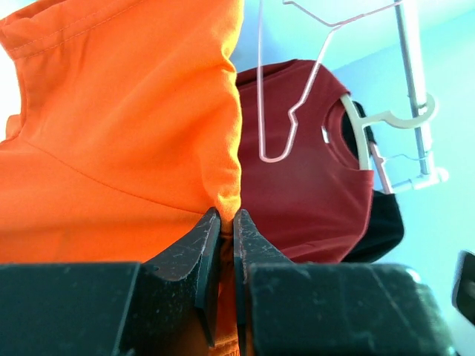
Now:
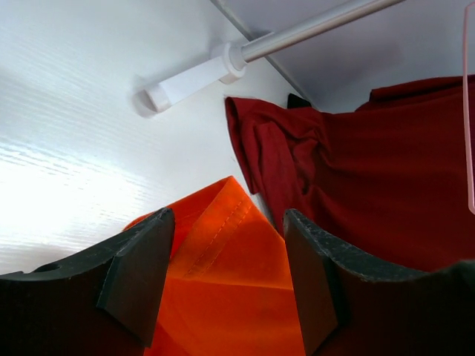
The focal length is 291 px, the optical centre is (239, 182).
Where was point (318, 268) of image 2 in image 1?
on the gripper
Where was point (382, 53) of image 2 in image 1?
hidden
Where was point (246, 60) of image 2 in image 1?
hidden
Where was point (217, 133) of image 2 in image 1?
hidden
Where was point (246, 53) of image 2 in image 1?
hidden
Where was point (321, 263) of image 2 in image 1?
on the gripper
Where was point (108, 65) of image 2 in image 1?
out of view
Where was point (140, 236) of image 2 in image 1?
on the gripper
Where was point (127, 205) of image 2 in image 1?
out of view
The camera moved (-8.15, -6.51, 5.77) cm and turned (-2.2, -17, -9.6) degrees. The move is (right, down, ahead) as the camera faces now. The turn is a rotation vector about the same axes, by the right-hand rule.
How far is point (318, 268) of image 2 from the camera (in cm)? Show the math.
Match in image 1: it moves with the camera, so can't triangulate
Depth ~ 8.7 cm
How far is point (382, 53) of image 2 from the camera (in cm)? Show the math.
Match in image 1: hidden, so can't triangulate
Depth ~ 60.4 cm
